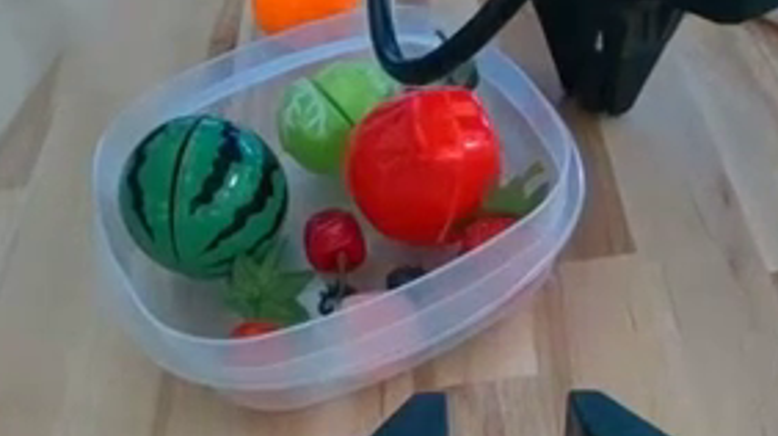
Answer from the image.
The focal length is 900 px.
How far does the camera sit from the green apple seen at [337, 114], in centimeters? Number only.
33.8
the striped melon seen at [205, 186], width
I need it in centimeters. Number only.
5.7
how wide would u say the red apple seen at [423, 164] is
I need it in centimeters. Number only.
5.8
